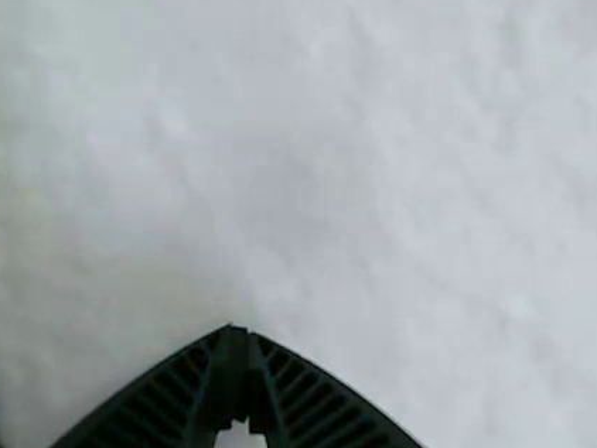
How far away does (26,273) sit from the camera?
0.455ft

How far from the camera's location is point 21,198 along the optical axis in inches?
5.39

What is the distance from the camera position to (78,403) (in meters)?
0.14

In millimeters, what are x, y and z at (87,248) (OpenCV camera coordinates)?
(-46, 5, 138)

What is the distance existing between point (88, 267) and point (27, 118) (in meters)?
0.03

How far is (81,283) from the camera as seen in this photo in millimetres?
139

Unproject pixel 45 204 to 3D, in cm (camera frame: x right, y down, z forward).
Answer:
(-5.5, -0.4, 13.7)

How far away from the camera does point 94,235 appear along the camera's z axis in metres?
0.14

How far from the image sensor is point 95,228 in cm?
13.7

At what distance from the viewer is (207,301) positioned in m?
0.14

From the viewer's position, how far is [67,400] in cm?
14.3

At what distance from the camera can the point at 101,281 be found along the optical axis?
0.14 meters

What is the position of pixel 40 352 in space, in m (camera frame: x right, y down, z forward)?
(-0.058, 0.029, 0.141)
